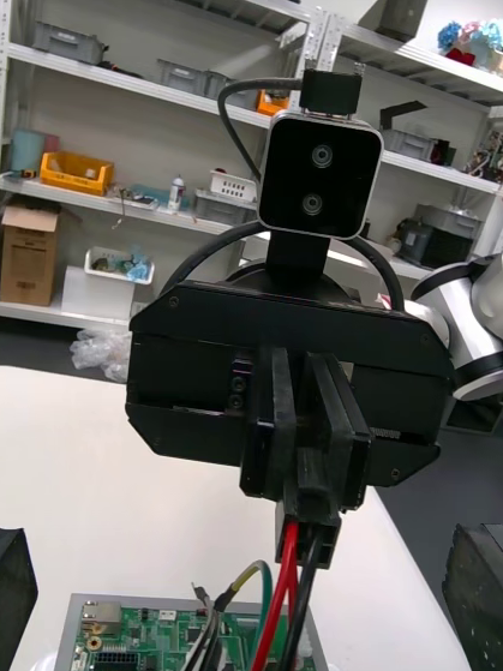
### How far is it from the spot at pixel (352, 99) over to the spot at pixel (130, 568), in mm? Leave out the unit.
560

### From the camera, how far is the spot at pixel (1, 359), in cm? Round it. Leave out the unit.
233

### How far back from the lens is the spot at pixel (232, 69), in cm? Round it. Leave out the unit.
262

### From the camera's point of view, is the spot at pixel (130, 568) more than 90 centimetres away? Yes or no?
no

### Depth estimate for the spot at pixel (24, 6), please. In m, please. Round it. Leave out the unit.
2.25

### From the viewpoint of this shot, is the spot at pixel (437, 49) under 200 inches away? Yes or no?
yes

